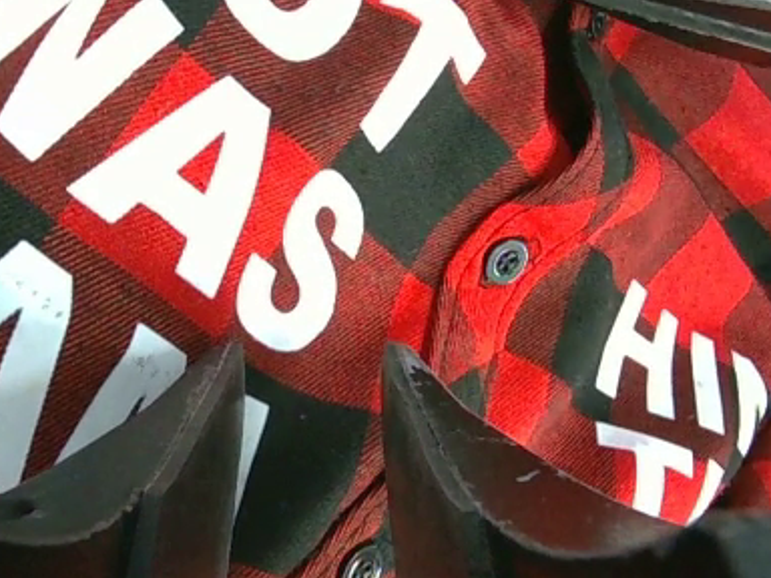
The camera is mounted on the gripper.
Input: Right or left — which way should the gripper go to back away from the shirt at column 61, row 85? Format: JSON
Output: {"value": "right"}
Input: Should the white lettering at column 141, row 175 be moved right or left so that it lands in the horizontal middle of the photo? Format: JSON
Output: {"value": "right"}
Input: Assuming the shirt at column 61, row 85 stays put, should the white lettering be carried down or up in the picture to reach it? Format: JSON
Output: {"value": "up"}
